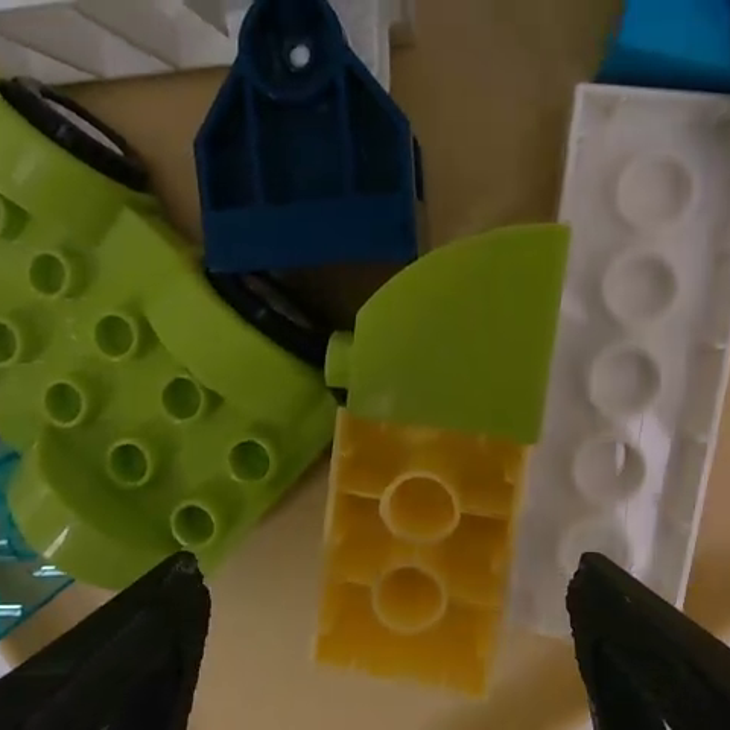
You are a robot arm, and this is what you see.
The correct sideways move for the gripper to avoid the quarter-round is to the left.
In image terms, the vertical direction the yellow brick at column 408, row 647 must move to reach the beam is up.
Carrying the beam to the quarter-round means a horizontal move to the left in the frame.
To place the beam at the yellow brick at column 408, row 647, the robot would have to move it horizontally to the left in the image.
Vertical direction in the photo, the yellow brick at column 408, row 647 to the quarter-round: up.
